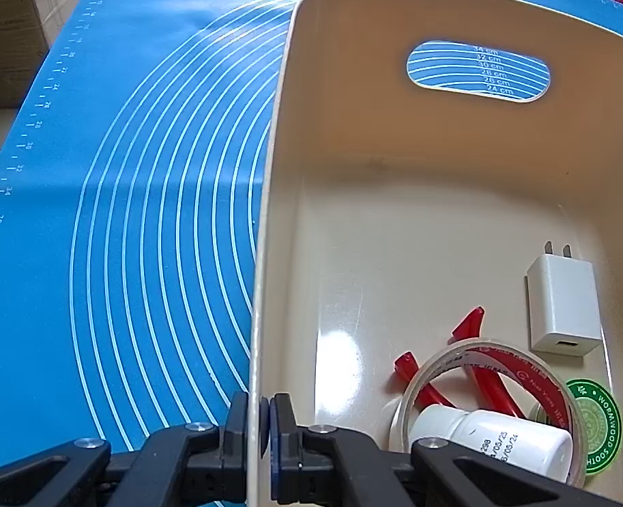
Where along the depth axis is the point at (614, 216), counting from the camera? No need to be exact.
The point at (614, 216) sits about 26 centimetres away.

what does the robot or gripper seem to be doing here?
it seems to be gripping the side wall of a container, maybe to move it.

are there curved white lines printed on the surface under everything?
yes, there are

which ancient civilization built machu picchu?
the inca built machu picchu in the 15th century.

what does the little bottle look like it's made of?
it looks like it's made of white plastic.

